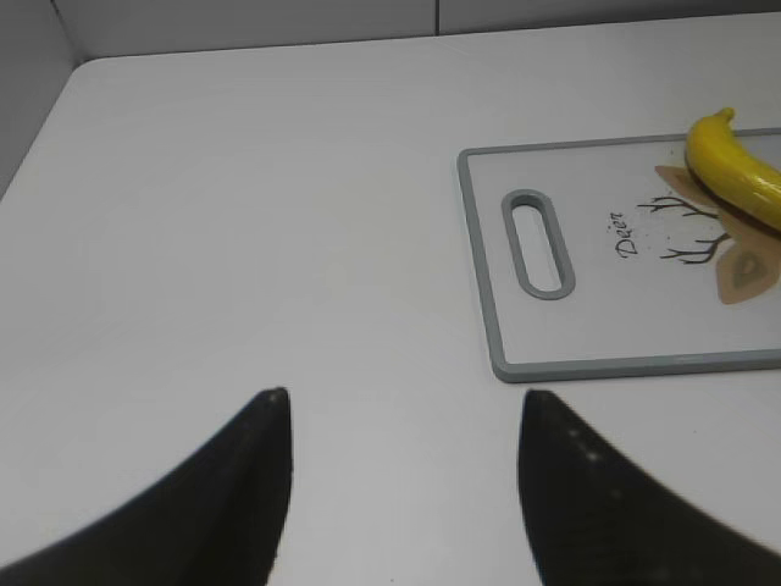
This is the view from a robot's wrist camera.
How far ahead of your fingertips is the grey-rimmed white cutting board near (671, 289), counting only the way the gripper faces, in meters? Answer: Around 0.283 m forward.
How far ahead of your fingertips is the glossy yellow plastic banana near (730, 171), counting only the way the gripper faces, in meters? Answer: Around 0.344 m forward.
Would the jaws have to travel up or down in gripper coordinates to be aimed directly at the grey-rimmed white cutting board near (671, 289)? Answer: Move the gripper down.
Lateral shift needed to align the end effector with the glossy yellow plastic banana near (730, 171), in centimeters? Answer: Estimate: 24.4 cm right.
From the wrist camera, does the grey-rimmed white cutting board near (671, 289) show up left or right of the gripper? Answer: Should be right.
